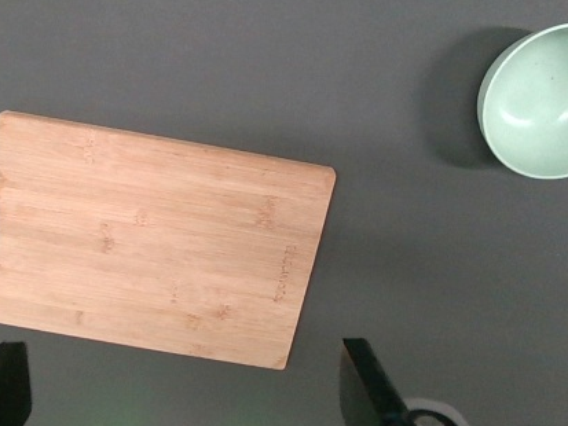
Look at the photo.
Operator: Identify whether the wooden cutting board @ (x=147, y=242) is left or right of the gripper in the image.
Robot: Left
Operator: From the tips of the fingers, how far forward along the approach axis is the wooden cutting board, in centimetres? Roughly is fine.
Robot: 38 cm
